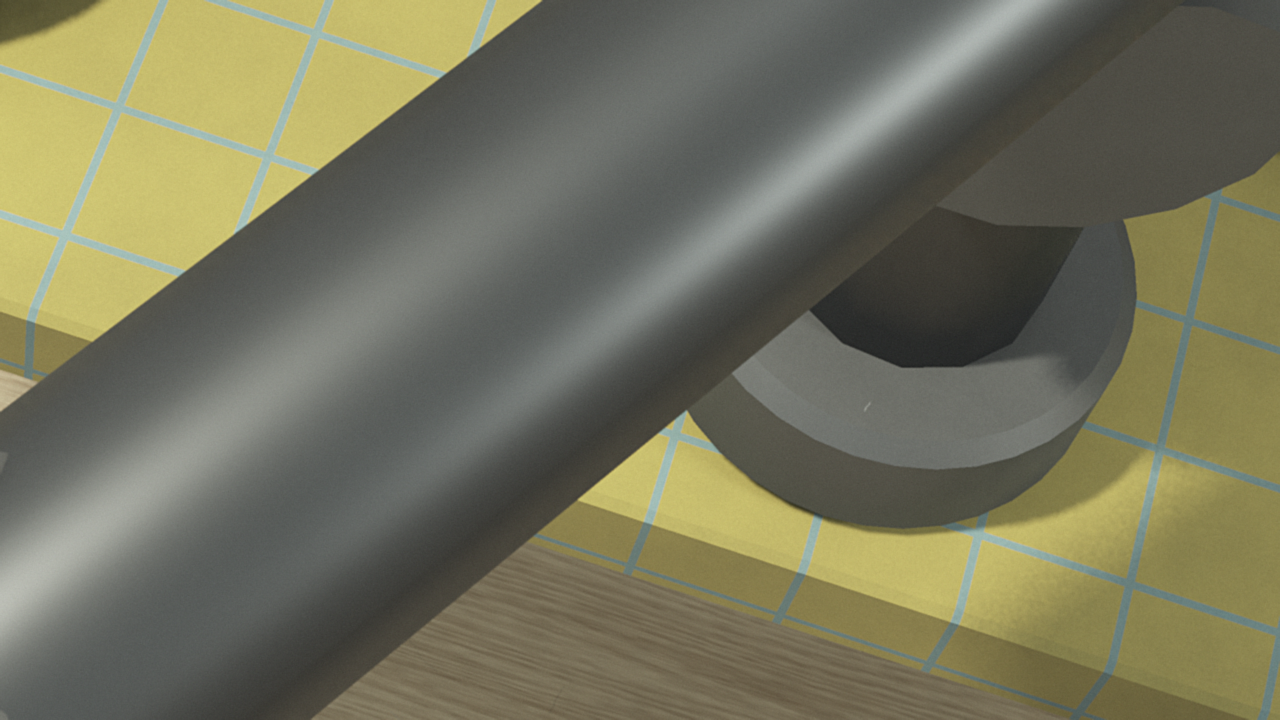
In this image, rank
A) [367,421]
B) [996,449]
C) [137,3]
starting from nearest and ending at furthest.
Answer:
[367,421] → [996,449] → [137,3]

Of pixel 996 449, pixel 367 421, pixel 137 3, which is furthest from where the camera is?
pixel 137 3

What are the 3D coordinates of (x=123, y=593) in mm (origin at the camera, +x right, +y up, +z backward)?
(-60, -27, -411)

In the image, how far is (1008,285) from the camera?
65.3 cm

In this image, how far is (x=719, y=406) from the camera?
689 millimetres

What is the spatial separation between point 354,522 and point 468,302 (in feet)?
0.099

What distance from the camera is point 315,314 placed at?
1.395ft

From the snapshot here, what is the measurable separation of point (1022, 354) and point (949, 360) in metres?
0.016

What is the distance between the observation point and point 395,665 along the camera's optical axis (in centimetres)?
134.2

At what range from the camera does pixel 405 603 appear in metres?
0.432

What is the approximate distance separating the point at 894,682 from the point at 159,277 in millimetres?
716

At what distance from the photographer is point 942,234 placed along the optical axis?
63.7cm

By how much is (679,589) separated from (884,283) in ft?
0.306

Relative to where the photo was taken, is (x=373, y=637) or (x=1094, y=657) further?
(x=1094, y=657)

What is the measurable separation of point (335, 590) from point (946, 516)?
290 mm

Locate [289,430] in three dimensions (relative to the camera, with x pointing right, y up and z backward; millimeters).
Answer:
(-42, -8, -419)

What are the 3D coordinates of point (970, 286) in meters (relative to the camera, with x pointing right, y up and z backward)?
(0.061, 0.014, -0.652)

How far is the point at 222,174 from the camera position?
71.4 cm

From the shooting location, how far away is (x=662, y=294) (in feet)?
1.437

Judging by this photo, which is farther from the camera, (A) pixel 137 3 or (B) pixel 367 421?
(A) pixel 137 3

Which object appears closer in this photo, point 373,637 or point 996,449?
point 373,637

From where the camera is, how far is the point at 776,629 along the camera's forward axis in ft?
4.515
